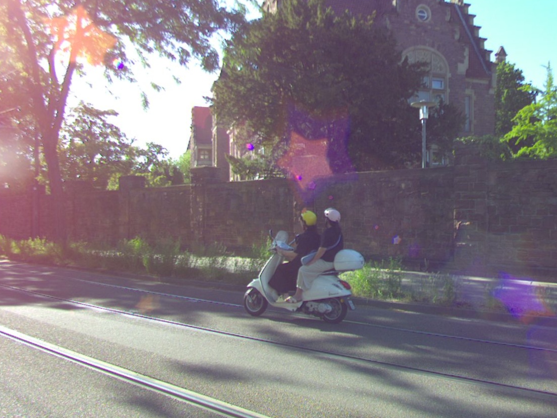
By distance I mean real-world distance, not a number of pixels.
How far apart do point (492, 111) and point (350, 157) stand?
22.7m

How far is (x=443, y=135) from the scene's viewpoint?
18768 mm

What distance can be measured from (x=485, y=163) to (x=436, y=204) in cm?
143

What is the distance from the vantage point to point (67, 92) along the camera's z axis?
51.5 ft

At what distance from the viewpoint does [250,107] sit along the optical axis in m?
18.9

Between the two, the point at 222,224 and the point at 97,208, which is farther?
the point at 97,208

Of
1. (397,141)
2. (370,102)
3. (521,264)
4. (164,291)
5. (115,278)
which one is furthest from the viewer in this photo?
(397,141)

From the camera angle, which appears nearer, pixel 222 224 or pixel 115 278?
pixel 115 278

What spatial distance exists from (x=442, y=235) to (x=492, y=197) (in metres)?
1.37

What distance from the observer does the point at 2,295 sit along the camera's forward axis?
10553 mm

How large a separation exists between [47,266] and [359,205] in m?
9.81

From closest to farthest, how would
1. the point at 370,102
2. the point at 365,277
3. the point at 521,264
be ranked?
the point at 365,277 → the point at 521,264 → the point at 370,102

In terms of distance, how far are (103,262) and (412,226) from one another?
8.33 metres

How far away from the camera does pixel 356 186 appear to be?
12247 millimetres

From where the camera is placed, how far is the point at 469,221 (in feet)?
32.7

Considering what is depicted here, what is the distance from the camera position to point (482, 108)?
35.9 metres

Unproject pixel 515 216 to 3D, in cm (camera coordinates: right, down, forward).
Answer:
(469, 15, 941)

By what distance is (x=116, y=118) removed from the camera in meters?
47.4

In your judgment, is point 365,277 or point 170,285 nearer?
point 365,277

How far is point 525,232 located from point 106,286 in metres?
9.07

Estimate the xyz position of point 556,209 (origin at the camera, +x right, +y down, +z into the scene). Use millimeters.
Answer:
(5207, 18, 8801)

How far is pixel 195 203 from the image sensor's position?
17.0 m

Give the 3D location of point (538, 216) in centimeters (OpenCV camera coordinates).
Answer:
(500, 15, 905)
